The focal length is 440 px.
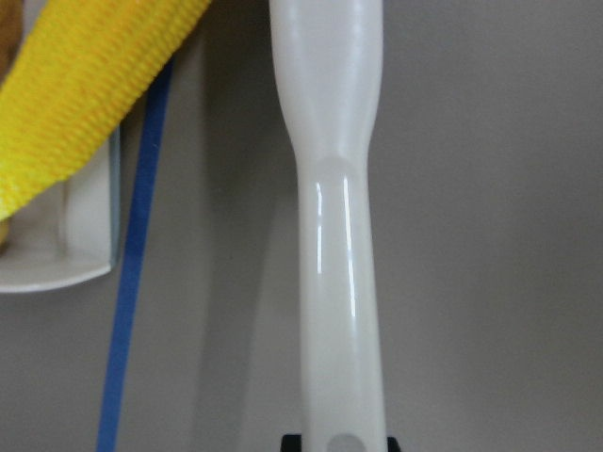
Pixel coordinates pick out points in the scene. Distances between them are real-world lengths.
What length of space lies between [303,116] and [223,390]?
6.42 inches

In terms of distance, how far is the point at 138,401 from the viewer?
23.4cm

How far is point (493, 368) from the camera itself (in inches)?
9.67

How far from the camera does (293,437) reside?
138mm

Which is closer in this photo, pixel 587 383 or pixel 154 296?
pixel 154 296

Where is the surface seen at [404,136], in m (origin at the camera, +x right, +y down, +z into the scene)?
(0.053, -0.046, 0.227)

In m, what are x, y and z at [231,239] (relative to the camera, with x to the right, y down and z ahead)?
(-0.037, 0.008, 0.224)

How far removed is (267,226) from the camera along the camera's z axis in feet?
0.736

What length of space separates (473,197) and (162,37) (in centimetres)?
17.0

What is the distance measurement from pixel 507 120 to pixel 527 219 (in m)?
0.055

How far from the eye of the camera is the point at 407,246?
0.768ft

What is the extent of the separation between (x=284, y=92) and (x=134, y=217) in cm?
11.5

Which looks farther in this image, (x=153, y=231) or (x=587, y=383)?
(x=587, y=383)

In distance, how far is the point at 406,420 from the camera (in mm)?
246

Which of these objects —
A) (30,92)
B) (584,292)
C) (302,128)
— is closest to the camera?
(302,128)

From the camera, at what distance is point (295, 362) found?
237mm

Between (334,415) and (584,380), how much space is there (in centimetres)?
20.2

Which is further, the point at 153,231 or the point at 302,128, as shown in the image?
the point at 153,231

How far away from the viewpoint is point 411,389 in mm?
244

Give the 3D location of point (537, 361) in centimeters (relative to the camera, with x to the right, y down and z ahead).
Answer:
(13.3, 7.8, 24.7)

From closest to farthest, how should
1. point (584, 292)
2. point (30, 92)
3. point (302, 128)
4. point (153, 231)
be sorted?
1. point (302, 128)
2. point (30, 92)
3. point (153, 231)
4. point (584, 292)

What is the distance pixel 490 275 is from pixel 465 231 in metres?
0.029

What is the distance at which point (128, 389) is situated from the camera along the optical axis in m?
0.233
